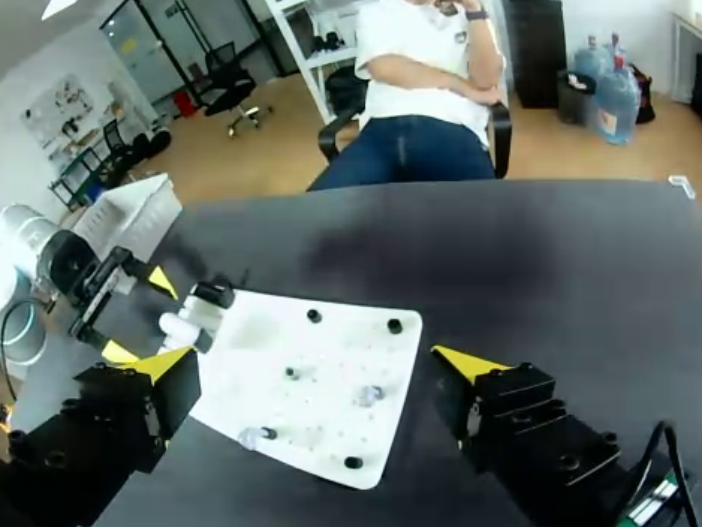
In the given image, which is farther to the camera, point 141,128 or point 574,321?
point 141,128

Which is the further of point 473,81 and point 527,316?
point 473,81

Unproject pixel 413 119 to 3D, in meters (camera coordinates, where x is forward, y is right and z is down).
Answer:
(0.797, 0.179, -0.393)

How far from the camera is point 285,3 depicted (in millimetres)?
1287

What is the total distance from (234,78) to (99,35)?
124.81 inches

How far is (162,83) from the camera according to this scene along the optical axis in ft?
11.727

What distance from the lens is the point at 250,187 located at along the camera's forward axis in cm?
205.0

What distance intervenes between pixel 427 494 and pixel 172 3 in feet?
15.912

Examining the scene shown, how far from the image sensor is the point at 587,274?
241mm

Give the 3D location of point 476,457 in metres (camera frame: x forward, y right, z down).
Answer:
(0.067, 0.034, 0.051)

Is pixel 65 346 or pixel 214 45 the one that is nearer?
pixel 65 346

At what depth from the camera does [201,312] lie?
0.359 meters

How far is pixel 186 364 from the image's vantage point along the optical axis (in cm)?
9.1

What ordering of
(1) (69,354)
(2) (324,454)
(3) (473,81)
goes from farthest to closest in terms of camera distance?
(3) (473,81)
(1) (69,354)
(2) (324,454)

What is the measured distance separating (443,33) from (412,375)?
3.063 feet

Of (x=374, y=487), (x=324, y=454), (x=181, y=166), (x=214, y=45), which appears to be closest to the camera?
(x=374, y=487)

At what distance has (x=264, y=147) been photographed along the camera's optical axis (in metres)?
2.369

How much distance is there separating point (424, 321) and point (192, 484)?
28.0 cm

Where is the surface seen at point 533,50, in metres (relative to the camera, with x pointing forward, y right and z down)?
(1.292, 1.095, -1.190)

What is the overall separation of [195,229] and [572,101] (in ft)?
6.357

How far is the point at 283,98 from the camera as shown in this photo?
3.024 m

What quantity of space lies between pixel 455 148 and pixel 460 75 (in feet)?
0.867

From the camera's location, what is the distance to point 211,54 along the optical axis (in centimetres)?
232.6
